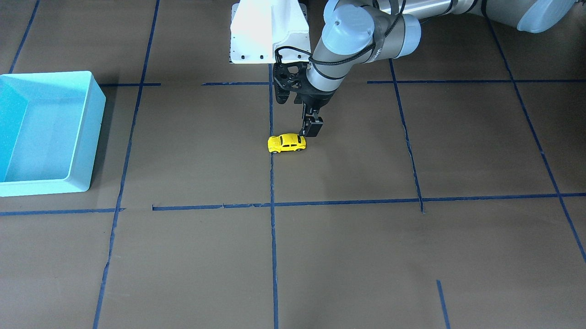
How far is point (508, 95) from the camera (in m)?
1.017
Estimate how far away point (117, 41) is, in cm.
103.5
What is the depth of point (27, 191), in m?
0.780
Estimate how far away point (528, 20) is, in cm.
67.6
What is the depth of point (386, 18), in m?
0.553
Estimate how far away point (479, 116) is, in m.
0.977
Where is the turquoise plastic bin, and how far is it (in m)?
(51, 124), 0.896 m
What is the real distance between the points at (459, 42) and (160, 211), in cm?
111.3
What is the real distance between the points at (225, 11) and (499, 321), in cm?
122.7
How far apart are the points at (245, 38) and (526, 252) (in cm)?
103.0
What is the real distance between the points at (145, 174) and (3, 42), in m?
0.696
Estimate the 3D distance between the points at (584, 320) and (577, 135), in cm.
53.8
